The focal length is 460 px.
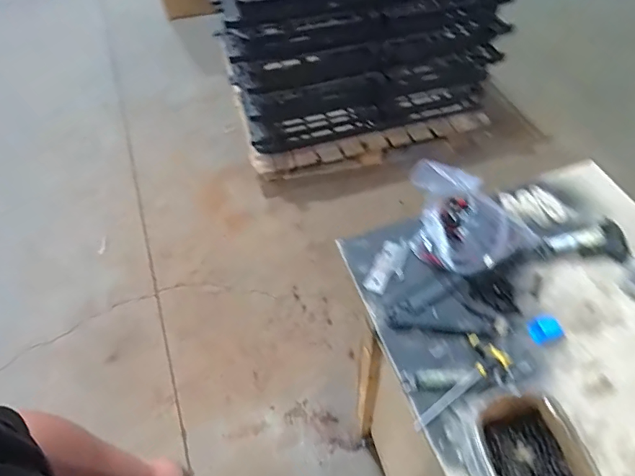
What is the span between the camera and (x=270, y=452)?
1398 millimetres

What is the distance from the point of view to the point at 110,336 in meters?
1.636

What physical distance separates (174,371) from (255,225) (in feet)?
2.182

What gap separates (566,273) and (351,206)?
121.8cm

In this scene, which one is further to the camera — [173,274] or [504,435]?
[173,274]

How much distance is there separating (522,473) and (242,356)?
1.098 m

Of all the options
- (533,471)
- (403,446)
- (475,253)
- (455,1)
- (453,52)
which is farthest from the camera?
(453,52)

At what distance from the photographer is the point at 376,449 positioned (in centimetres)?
136.0

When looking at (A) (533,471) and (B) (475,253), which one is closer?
(A) (533,471)

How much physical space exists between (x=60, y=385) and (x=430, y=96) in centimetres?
195.4

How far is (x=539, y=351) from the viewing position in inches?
30.41

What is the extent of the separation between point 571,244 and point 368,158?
1334mm

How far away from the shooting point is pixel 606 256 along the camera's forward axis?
2.951ft

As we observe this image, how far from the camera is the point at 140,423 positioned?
1.451m

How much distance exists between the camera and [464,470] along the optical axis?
67.3 cm

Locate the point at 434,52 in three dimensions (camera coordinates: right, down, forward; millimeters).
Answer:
(516, -814, 2020)

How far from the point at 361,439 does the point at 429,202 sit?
862mm

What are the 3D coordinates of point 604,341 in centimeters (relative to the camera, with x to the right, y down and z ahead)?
(49.7, 18.0, 79.8)

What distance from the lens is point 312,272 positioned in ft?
6.072

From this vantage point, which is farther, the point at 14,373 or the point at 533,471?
the point at 14,373

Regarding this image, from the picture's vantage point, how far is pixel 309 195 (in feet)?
7.022

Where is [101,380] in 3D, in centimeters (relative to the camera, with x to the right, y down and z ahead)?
(-73.7, 48.8, 154.6)

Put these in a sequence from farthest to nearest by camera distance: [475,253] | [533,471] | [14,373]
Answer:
[14,373] → [475,253] → [533,471]
